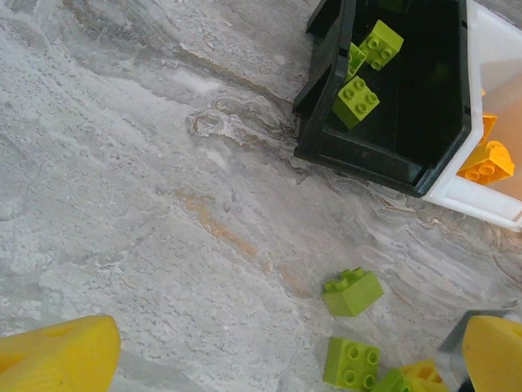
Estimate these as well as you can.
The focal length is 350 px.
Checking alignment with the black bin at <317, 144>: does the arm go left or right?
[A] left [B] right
B
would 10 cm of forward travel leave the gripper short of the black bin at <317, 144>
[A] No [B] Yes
B
